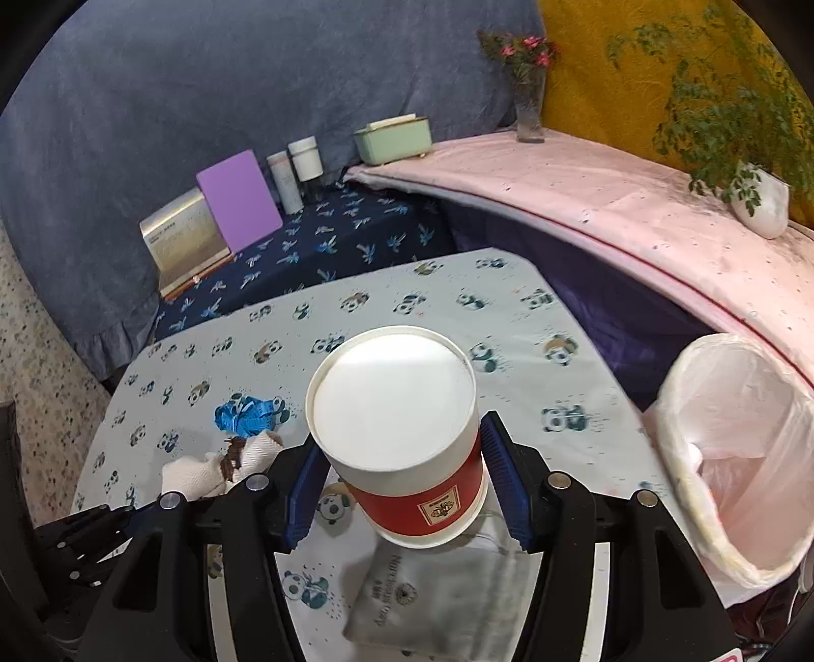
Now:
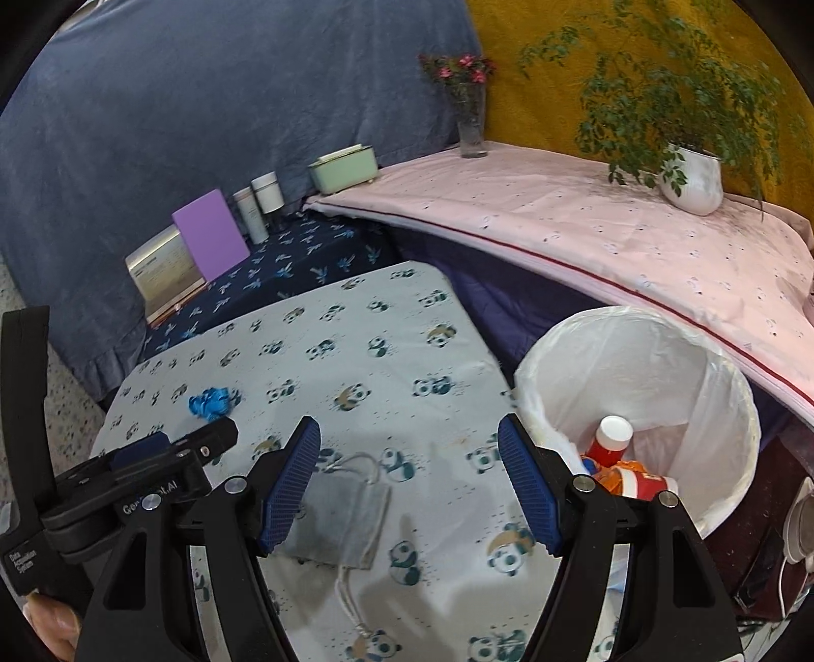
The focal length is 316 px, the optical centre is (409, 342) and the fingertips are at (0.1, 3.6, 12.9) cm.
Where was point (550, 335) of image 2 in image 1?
[681, 363]
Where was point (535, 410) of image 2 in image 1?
[686, 456]
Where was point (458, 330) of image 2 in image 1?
[578, 344]
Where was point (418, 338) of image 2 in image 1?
[533, 350]
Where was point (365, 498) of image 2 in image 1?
[506, 577]
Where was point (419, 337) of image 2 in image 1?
[535, 350]
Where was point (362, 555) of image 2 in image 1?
[508, 651]
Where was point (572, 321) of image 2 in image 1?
[695, 347]
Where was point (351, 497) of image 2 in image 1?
[486, 577]
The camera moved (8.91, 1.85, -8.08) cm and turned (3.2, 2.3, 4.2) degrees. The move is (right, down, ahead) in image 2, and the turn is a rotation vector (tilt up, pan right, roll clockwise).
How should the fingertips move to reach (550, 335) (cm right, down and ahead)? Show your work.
Match in image 1: (681, 363)
Lens distortion: too large to triangulate
Depth by eye ≈ 28.1 cm
Right of the camera ≈ 13.5 cm
Down from the camera ≈ -0.7 cm
Offset = (right, down, depth) - fingertips = (13.5, -0.7, 28.1) - (0.1, 3.6, 12.9) = (13.4, -4.3, 15.2) cm
If I closed now, would that point be between the fingertips? no
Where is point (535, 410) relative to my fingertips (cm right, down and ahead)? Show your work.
Match in image 1: (686, 456)
Lens distortion: too large to triangulate
Depth by eye ≈ 22.4 cm
Right of the camera ≈ 9.6 cm
Down from the camera ≈ 5.2 cm
Offset = (right, down, depth) - fingertips = (9.6, 5.2, 22.4) - (0.1, 3.6, 12.9) = (9.5, 1.6, 9.5) cm
If I closed now, would that point be between the fingertips? no
